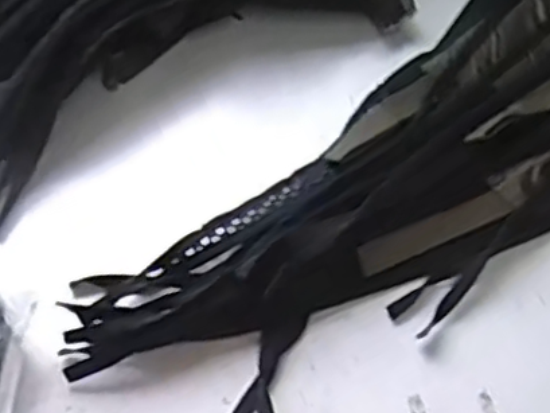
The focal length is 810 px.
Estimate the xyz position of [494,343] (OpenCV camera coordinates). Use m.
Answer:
(0.143, 0.089, 0.518)

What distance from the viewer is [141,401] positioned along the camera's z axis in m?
0.50

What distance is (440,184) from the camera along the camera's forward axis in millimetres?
568

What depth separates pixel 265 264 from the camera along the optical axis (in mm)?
511

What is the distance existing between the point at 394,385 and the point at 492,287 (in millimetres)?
97

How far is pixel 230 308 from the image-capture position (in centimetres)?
51.3

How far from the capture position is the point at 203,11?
68.9cm

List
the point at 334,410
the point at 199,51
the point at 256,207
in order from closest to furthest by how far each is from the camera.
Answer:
the point at 334,410, the point at 256,207, the point at 199,51

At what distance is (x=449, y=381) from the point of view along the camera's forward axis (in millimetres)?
507

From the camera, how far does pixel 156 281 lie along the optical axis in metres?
0.54

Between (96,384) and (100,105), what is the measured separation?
9.37 inches

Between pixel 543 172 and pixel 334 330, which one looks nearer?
pixel 334 330

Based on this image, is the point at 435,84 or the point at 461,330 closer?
the point at 461,330

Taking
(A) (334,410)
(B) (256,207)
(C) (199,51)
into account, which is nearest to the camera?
(A) (334,410)

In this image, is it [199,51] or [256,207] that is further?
[199,51]

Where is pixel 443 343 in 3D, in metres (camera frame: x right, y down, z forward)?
(0.110, 0.090, 0.520)

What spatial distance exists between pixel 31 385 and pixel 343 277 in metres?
0.21

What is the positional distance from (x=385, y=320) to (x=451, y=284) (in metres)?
0.05

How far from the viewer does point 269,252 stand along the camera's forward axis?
51.1 cm

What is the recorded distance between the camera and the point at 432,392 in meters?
0.50

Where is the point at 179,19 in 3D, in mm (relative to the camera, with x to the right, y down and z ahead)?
(-74, -145, 650)

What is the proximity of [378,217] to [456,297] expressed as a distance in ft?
0.25
